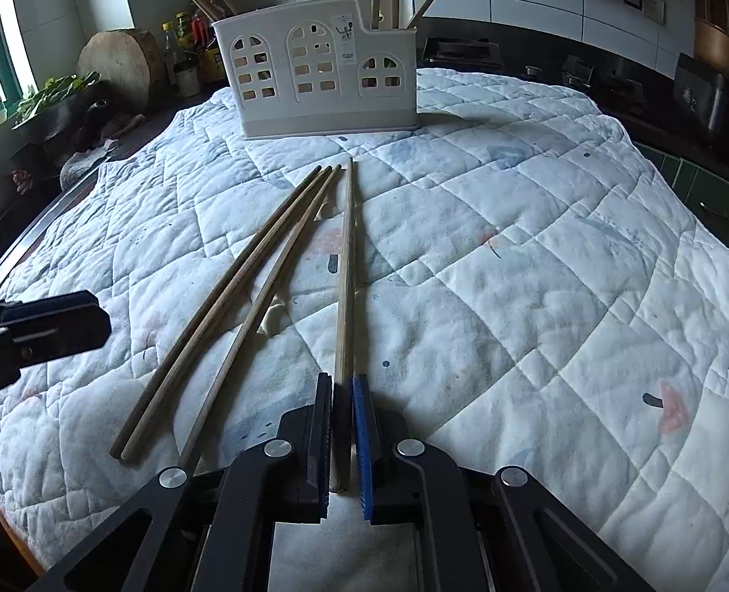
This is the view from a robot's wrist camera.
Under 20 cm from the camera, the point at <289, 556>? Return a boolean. True
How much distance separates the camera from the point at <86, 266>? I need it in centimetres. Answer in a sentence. In camera coordinates, the point at <86, 266> has a depth of 20.8 cm.
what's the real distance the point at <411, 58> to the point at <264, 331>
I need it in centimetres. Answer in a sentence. Measured point to point, the point at <411, 58> and the point at <264, 331> are 27.6 cm apart.
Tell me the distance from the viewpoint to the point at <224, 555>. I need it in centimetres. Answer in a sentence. The point at <224, 555> sits 4.2 cm from the camera.
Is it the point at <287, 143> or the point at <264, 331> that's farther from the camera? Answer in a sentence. Between the point at <287, 143> and the point at <264, 331>, the object deeper in the scene is the point at <287, 143>.
